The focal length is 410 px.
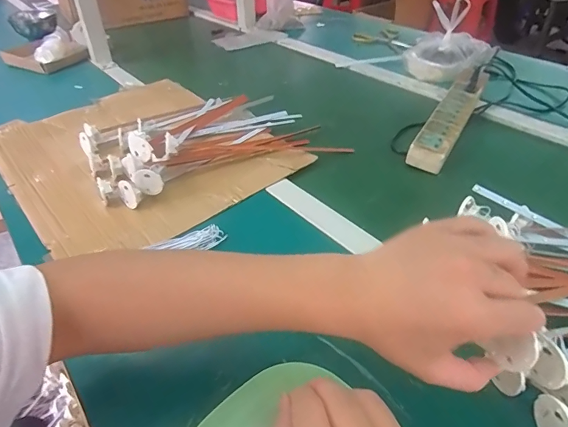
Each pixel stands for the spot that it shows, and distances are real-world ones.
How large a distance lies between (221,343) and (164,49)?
1.076 metres

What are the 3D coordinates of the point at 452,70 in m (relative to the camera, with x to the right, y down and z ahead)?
(0.348, -0.296, 0.858)

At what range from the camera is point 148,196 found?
54.7 cm

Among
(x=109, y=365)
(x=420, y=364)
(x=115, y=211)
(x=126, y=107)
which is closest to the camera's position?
(x=420, y=364)

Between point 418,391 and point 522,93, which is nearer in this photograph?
point 418,391

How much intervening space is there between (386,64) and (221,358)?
0.810 meters

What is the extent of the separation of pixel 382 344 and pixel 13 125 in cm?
77.0

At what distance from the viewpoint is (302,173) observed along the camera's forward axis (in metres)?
0.611

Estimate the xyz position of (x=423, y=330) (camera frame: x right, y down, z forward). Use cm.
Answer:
(8.4, 7.1, 25.6)

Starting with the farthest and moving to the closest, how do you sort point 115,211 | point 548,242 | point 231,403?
point 115,211
point 548,242
point 231,403

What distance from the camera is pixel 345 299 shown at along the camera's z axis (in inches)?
11.01

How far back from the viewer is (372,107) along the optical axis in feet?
2.621

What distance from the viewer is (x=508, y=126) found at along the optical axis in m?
0.732

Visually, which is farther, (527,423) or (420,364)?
(527,423)

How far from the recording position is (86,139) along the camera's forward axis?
2.109ft

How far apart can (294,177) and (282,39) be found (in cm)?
69.0

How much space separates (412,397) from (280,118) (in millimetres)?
525

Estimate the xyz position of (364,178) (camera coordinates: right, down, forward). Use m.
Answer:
(0.122, -0.054, 0.635)

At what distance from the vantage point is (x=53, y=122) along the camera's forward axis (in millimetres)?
753

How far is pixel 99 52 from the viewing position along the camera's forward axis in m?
1.040

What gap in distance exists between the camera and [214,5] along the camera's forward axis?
1372mm

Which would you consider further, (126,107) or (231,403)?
(126,107)

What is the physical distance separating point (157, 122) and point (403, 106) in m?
0.454
